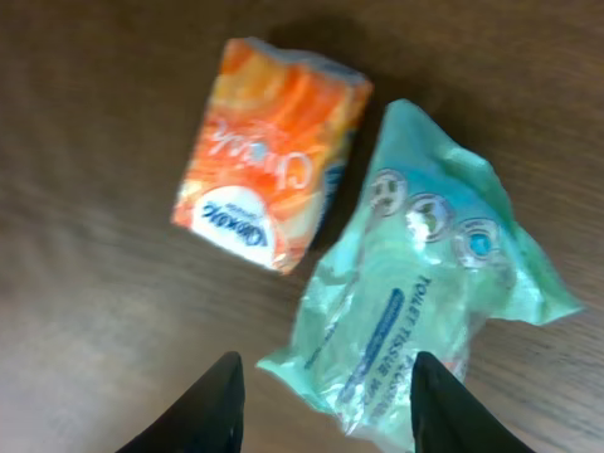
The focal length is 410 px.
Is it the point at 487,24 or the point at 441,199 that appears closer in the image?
the point at 441,199

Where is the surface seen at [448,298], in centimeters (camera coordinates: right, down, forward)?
(4.3, 2.1, 11.8)

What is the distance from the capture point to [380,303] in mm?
133

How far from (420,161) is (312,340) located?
77 mm

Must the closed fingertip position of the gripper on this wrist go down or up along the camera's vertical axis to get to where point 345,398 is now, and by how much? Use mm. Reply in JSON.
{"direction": "down", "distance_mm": 26}

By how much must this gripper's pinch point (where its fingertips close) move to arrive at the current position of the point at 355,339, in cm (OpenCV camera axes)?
(1.5, 0.5, 4.8)

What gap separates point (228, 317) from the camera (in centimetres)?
20.1

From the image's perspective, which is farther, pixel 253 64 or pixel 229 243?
pixel 229 243

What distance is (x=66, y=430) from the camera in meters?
0.27

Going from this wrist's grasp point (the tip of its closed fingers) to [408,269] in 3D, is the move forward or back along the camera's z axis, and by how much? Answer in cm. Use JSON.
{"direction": "forward", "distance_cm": 2.7}

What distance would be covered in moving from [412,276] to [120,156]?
0.15 m

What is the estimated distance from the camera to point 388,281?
12.9cm

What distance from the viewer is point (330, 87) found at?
0.13 meters

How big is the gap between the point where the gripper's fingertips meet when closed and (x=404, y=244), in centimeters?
4.6

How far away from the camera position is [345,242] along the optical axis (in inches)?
5.53

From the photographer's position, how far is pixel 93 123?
20.2 cm

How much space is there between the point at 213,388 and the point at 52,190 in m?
0.19

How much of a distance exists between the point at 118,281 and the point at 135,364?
0.161ft

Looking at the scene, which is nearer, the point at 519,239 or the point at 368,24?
the point at 519,239

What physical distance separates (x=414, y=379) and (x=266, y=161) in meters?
0.09

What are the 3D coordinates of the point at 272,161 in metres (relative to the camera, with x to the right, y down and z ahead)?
(-0.010, -0.023, 0.145)

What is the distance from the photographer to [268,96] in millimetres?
140

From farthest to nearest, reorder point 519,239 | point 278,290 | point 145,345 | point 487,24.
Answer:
point 145,345 → point 278,290 → point 487,24 → point 519,239

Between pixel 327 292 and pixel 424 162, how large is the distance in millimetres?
59

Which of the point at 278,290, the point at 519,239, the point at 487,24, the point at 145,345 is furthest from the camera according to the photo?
the point at 145,345

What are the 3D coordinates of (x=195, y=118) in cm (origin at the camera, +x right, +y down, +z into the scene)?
(-4.7, -4.7, 18.2)

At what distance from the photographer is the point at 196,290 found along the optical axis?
204 mm
